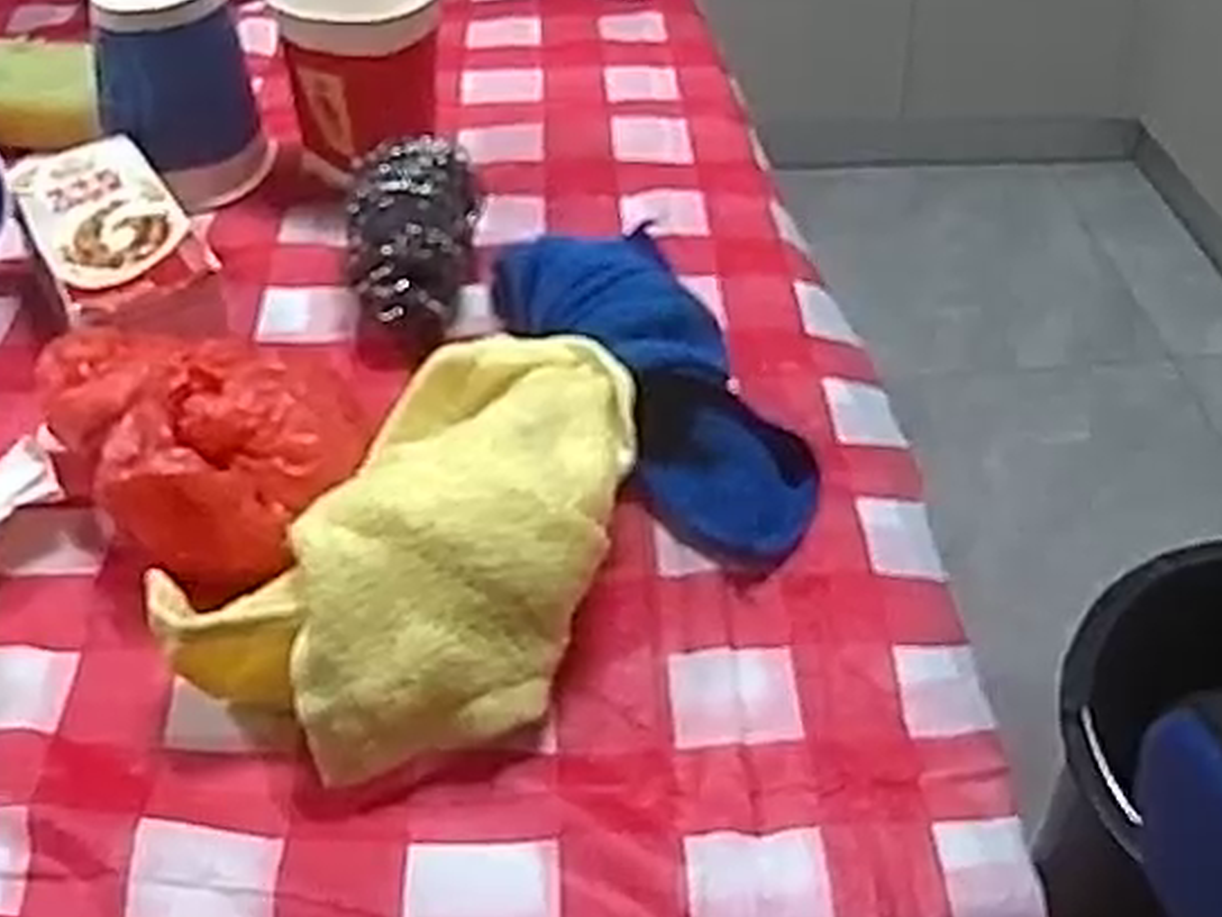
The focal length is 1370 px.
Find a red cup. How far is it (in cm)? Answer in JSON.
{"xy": [353, 46], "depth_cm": 48.5}
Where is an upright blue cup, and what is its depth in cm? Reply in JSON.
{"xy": [174, 79], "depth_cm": 49.9}
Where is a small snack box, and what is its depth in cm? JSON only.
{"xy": [111, 232], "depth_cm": 45.6}
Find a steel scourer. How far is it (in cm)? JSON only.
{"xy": [409, 232], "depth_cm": 44.1}
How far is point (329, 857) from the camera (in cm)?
29.4
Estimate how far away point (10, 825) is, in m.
0.295
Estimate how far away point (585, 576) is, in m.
0.326
